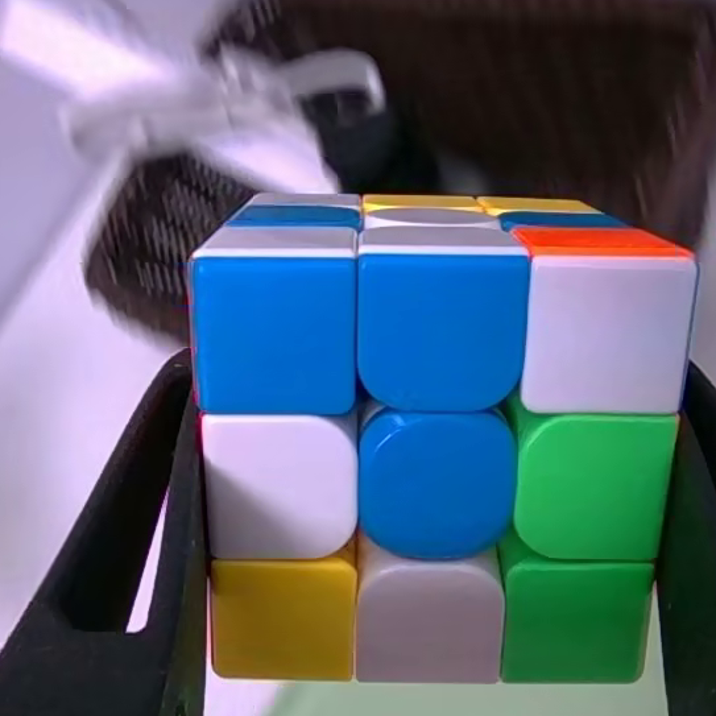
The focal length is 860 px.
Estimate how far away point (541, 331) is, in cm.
10.8
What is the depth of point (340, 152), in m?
0.31
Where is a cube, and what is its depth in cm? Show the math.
Position in the image: (438, 439)
Endpoints: (359, 481), (513, 487)
Size in the image = √((513 − 359)² + (487 − 481)²) = 154 px
Actual size ≈ 2.1 cm
Depth = focal length × actual size ÷ size in the image = 860 × 2.1 ÷ 154 = 11.7 cm
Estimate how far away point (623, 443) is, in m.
0.11
